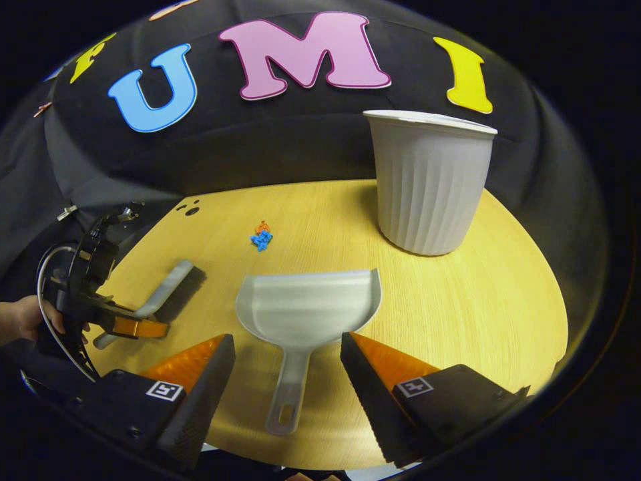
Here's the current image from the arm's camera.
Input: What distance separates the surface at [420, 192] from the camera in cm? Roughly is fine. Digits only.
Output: 28
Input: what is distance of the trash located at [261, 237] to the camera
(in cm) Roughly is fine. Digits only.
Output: 42
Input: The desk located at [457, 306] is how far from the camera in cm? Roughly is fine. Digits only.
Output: 26
